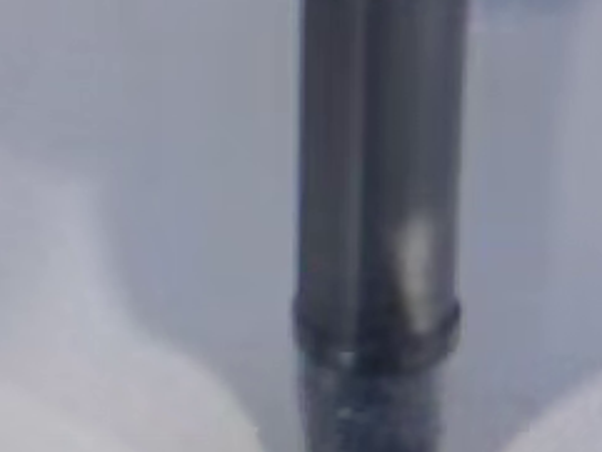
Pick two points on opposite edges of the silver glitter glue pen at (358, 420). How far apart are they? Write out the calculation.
Physical span ≈ 1.2 cm
Opposite edges: (304, 419), (437, 423)
Span in the image = √((437 - 304)² + (423 - 419)²) = 133 px
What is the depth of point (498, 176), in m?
0.114
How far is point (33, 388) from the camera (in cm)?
12.9
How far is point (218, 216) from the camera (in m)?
0.118
